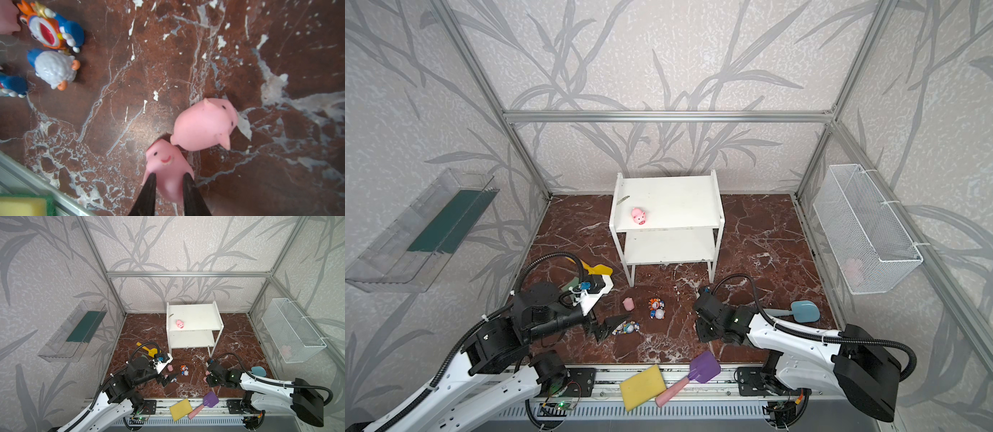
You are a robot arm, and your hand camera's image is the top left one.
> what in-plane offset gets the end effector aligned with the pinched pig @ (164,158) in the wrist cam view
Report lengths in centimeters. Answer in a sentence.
Aiming the tool tip at the pinched pig @ (164,158) without moving forward requires 0.2 centimetres left and 1.5 centimetres up.
